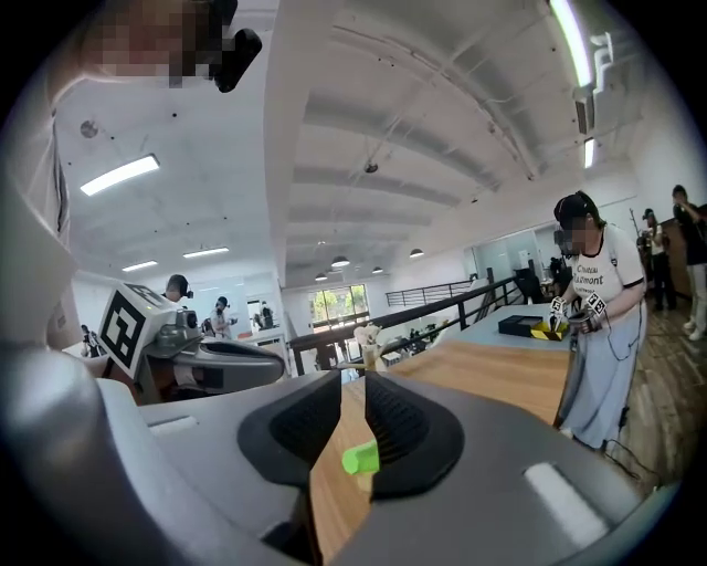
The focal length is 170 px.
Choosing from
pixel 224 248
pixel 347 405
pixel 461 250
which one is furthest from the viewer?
pixel 461 250

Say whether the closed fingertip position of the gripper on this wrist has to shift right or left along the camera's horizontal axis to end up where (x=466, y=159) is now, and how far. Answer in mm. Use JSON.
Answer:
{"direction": "right", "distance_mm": 2562}

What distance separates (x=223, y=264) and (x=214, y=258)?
35.2 centimetres

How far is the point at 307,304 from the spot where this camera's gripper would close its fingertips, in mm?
6364

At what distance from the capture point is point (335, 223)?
502.9cm

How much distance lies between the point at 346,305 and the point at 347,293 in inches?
18.81

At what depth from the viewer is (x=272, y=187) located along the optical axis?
3.836ft

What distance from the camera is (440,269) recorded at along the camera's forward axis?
6.22 metres

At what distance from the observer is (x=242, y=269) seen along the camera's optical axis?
4674 mm

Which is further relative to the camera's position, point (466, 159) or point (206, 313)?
point (206, 313)

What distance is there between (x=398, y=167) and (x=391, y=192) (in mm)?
747

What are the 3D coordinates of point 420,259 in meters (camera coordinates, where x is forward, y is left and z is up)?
(6.790, -2.814, 1.189)

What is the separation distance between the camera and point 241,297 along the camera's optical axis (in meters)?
4.54

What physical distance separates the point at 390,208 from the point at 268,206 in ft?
15.02

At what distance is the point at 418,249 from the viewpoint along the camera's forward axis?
19.615 feet

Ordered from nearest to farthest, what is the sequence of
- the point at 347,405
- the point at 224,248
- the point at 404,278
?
the point at 347,405 < the point at 224,248 < the point at 404,278

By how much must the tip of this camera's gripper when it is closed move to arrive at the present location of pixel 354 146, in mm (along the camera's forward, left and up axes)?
(2385, -6, 2588)

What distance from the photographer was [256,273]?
487.4 cm

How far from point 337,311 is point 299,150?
5.09 m

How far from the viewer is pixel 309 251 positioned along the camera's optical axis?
20.151 feet

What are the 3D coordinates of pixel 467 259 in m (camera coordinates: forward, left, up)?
(5.589, -4.305, 1.061)

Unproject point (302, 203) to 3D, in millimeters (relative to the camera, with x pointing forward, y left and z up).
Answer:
(3982, 1349, 2162)

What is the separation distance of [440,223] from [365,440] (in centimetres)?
724.4

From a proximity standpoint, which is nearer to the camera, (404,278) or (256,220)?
(256,220)

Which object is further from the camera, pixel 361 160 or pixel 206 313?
pixel 206 313

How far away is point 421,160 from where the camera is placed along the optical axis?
3009 millimetres

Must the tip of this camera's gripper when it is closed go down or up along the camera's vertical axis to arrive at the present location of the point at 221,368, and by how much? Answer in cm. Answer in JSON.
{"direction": "down", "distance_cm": 2.2}
